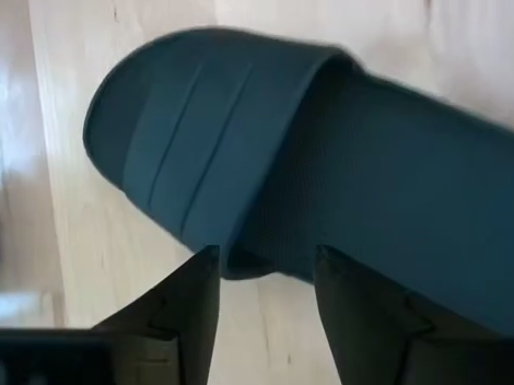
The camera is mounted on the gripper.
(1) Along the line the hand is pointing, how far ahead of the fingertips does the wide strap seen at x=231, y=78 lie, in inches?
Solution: 1.4 inches
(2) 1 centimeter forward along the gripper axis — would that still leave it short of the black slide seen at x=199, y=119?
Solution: yes
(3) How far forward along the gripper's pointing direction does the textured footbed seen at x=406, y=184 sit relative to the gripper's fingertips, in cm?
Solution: 2.2 centimeters
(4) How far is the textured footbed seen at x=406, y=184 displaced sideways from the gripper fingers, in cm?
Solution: 5.3 centimeters right
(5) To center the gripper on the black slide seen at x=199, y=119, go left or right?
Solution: left
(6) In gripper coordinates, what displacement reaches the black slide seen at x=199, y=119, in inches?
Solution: 0.8 inches left, 1.6 inches up and 1.2 inches forward
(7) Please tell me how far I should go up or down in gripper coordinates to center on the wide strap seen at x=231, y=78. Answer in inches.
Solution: 2.1 inches up
